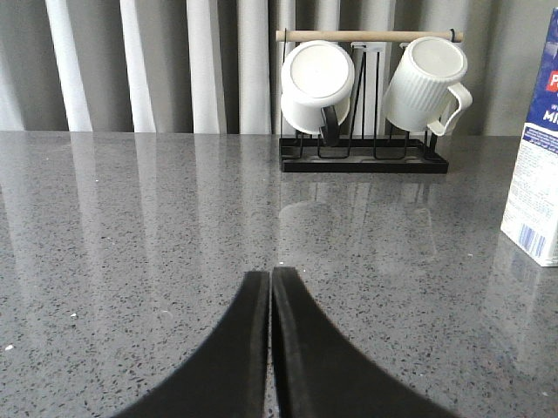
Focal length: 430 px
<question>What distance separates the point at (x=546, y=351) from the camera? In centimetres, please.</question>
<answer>26.5 cm</answer>
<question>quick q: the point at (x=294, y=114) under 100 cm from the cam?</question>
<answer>Yes</answer>
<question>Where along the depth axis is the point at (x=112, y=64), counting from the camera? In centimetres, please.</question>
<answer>76.1 cm</answer>
